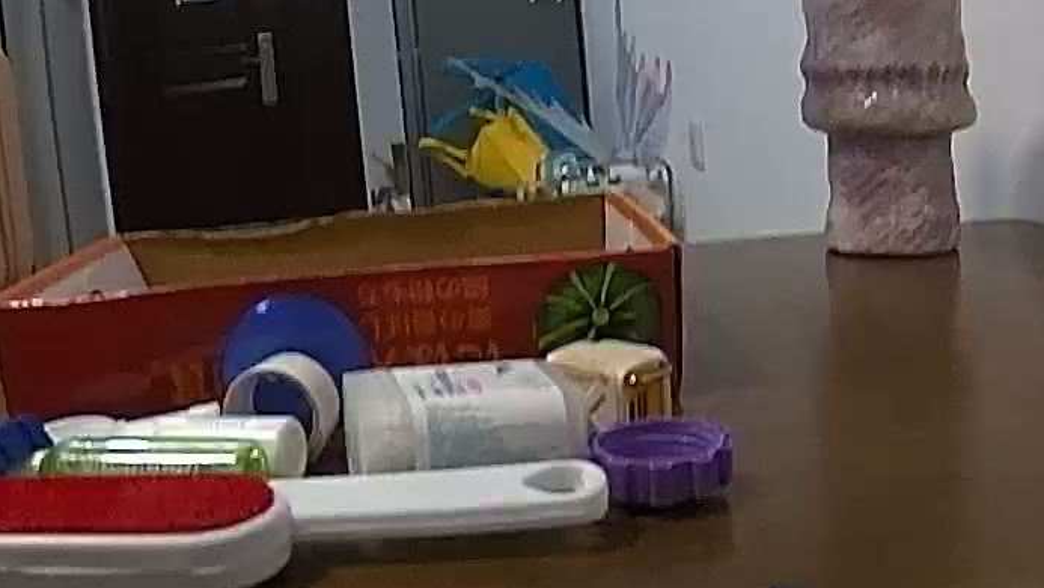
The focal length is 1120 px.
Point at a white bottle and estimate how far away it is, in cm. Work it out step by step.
Position in the image: (460, 418)
Edges: (343, 424), (585, 406)
Size in the image = sqrt((585 - 343)^2 + (424 - 406)^2) = 243 px
Real size ≈ 8.6 cm
Distance = focal length * real size / size in the image = 1120 * 8.6 / 243 = 39.6 cm
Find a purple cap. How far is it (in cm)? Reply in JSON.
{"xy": [663, 459], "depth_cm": 37.3}
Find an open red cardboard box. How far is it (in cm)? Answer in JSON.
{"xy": [83, 312], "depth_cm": 51.5}
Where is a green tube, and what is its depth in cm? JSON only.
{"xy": [158, 451], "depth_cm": 41.6}
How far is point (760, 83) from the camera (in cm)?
170.6
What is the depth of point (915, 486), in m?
0.372
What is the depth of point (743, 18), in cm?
174.0
